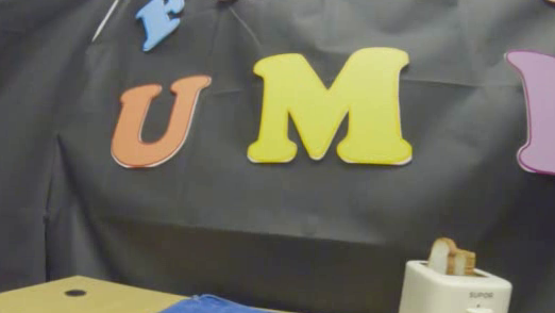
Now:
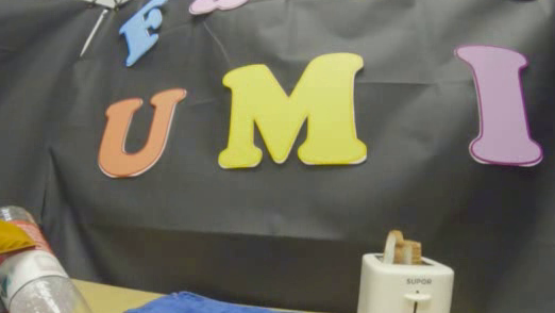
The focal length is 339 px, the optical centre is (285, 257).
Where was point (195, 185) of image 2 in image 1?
[220, 180]
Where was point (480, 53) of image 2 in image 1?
[528, 59]
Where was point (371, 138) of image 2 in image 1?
[416, 139]
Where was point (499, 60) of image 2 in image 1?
[546, 67]
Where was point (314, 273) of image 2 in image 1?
[351, 278]
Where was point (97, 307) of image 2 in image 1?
[111, 310]
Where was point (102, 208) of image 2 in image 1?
[114, 200]
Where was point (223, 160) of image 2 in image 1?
[253, 153]
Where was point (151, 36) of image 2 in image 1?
[172, 21]
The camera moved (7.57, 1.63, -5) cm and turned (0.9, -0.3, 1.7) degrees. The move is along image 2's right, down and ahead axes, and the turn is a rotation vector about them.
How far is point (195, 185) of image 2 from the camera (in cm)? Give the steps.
Match in image 1: (220, 180)
Lens distortion: too large to triangulate
Estimated depth ≈ 81.3 cm
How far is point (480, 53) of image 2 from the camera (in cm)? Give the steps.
Match in image 1: (528, 59)
Lens distortion: too large to triangulate
Estimated depth ≈ 49.8 cm
